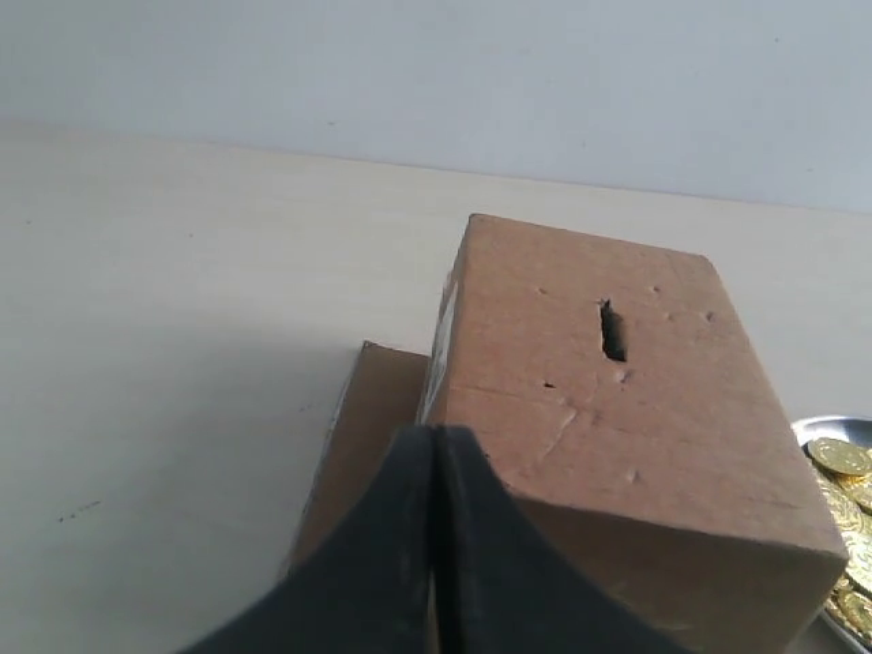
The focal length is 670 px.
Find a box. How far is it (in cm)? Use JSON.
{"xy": [597, 364], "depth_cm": 27.1}
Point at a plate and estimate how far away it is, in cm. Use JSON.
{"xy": [842, 428], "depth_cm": 41.3}
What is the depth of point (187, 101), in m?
0.637
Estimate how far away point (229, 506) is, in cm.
31.9
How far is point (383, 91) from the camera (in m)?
0.638
